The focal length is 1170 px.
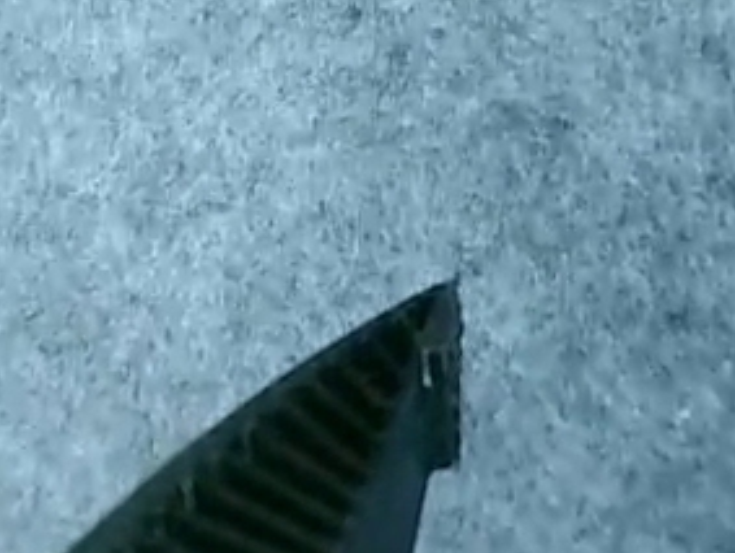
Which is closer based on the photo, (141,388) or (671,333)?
(671,333)

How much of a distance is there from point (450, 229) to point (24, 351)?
0.07 metres

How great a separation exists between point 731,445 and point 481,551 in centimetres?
3.2

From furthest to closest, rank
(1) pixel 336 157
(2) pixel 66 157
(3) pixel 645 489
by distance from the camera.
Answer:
(2) pixel 66 157 → (1) pixel 336 157 → (3) pixel 645 489

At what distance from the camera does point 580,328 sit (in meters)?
0.14

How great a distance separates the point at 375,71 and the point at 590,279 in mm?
43

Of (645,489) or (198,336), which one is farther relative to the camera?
(198,336)

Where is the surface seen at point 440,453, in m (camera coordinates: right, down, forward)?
(0.008, 0.019, 0.127)

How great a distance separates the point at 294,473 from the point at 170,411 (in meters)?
0.06

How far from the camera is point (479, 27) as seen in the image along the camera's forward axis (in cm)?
15.1

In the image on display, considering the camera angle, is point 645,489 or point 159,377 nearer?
point 645,489

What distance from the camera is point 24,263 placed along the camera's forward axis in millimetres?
183

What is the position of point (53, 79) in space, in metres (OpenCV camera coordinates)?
(-0.048, -0.031, 0.187)

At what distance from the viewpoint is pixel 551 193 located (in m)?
0.14

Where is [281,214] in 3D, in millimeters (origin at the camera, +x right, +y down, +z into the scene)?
(-12, -9, 162)

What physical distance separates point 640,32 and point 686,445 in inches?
1.96

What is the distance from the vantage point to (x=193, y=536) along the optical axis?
0.10m

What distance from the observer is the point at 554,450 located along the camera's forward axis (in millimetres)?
138

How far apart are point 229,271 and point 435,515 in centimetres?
4.5

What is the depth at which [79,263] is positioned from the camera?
17.8cm

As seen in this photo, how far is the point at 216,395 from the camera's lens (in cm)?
16.2

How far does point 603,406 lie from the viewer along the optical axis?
0.14 meters

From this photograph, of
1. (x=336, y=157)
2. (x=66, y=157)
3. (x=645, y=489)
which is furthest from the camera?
(x=66, y=157)
